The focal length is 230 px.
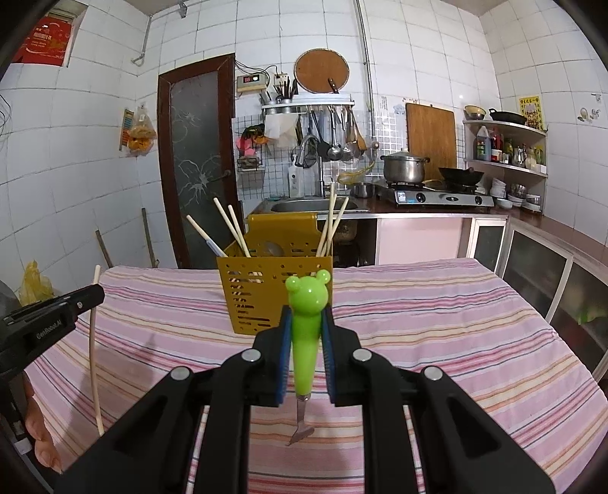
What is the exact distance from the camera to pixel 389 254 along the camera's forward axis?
3.734 ft

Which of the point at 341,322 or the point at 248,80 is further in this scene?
the point at 248,80

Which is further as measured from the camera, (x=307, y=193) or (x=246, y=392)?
(x=307, y=193)

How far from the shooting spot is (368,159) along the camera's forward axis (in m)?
1.444

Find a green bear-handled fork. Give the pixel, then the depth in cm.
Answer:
(306, 323), 10.9 cm

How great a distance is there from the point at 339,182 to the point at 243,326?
1308 millimetres

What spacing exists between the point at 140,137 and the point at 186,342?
5.671 feet

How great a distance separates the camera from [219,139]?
1.423m

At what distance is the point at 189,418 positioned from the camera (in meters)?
0.050

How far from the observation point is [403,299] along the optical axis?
379 mm

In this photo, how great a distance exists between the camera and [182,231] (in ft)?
5.510

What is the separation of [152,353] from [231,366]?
31.0 centimetres

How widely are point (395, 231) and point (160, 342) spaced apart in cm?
106.8

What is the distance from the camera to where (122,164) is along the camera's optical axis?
1.262 meters

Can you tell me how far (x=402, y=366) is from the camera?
24.8 centimetres

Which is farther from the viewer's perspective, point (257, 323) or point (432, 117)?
point (432, 117)

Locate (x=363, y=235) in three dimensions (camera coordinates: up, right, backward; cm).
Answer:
(7.3, 30.4, -119.1)

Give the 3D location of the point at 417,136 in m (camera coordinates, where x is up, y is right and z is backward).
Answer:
(0.801, 0.801, -1.379)
